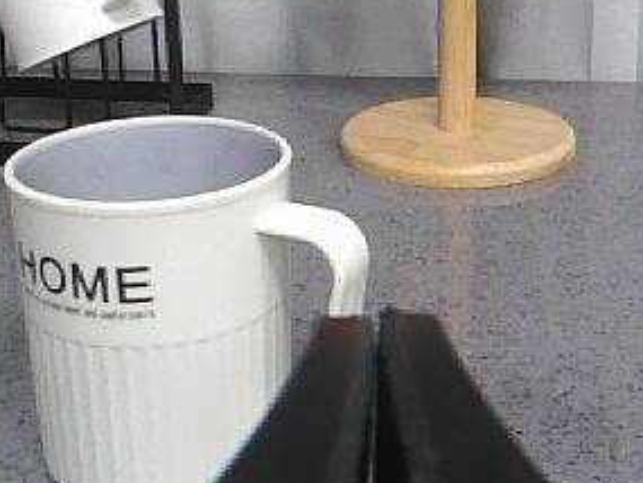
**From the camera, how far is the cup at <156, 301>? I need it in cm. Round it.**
Depth: 30 centimetres.

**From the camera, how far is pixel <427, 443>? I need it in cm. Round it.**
Depth: 9 centimetres.

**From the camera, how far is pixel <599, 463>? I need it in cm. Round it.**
Depth: 35 centimetres.

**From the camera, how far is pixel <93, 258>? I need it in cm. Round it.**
Depth: 30 centimetres.

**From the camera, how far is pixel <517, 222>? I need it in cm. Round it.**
Depth: 53 centimetres.

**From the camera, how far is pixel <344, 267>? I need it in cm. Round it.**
Depth: 30 centimetres.

